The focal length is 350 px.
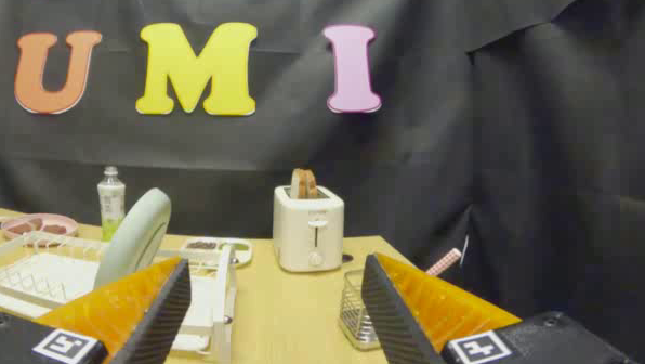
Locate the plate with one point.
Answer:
(133, 234)

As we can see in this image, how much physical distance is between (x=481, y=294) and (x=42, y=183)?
1399 millimetres

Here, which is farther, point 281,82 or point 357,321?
point 281,82

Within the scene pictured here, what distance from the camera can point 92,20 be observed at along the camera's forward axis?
2.550ft

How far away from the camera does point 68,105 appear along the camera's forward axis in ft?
2.630

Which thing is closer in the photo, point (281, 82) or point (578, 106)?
point (578, 106)

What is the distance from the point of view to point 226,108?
0.929 metres

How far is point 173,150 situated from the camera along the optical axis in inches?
35.71

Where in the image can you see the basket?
(355,309)

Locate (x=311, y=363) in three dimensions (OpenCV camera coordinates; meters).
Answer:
(-0.006, 0.251, 0.361)

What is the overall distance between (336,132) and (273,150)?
193 millimetres

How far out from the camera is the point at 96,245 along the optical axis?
0.529 meters

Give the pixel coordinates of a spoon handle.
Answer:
[445,261]

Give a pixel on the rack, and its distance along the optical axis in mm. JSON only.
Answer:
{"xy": [36, 269], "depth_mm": 454}

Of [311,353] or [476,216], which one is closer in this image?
[311,353]

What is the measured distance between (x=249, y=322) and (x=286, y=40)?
2.826ft

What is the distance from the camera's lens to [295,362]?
1.186ft

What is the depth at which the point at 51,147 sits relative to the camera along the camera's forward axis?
0.799 metres

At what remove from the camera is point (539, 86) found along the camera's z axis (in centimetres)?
73.4

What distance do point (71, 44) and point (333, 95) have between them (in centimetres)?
83.7

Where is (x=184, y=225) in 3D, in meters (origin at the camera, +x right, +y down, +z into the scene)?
(-0.386, 0.154, 0.935)
